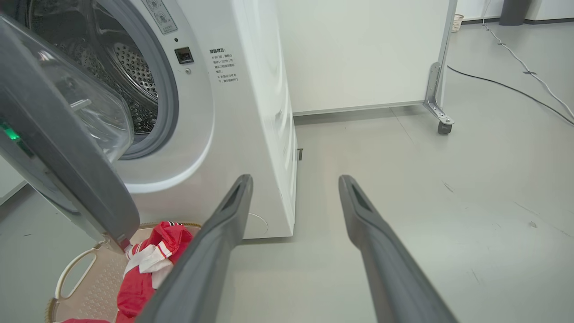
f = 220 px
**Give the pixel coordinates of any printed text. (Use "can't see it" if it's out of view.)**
[222, 65]

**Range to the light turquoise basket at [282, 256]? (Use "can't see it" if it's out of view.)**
can't see it

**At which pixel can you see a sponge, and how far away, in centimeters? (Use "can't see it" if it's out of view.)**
can't see it

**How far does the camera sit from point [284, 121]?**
Approx. 61.6 cm

